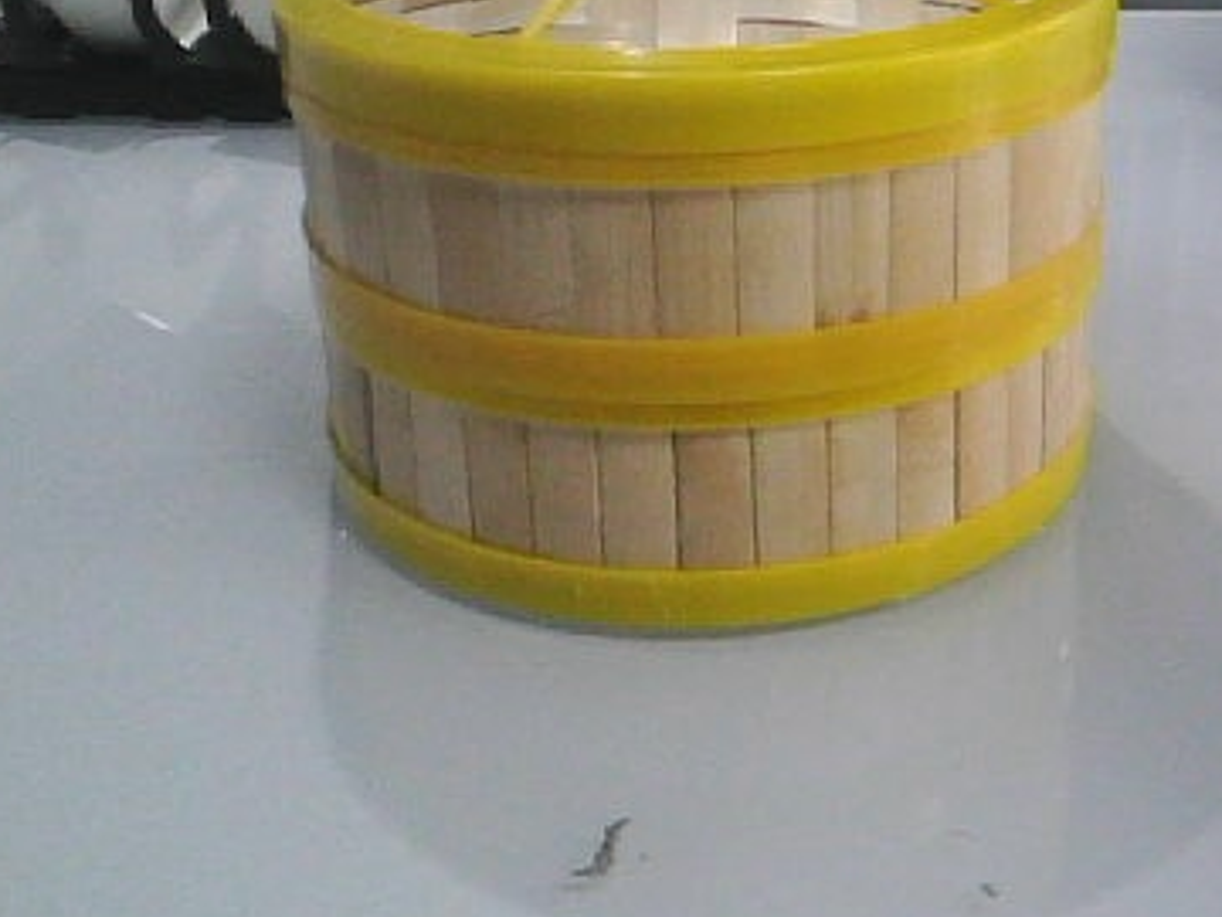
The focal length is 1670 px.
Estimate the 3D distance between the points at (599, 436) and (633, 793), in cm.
8.0
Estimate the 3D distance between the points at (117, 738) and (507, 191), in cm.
14.9
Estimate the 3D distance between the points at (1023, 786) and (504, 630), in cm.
13.4
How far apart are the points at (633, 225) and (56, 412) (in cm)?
25.3
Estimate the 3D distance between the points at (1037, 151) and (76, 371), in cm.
33.2
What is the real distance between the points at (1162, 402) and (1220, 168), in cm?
22.6
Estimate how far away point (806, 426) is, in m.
0.386
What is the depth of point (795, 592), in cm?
39.8
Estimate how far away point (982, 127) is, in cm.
37.5
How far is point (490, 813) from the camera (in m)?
0.349
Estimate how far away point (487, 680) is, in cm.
39.1
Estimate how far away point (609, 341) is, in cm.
37.2
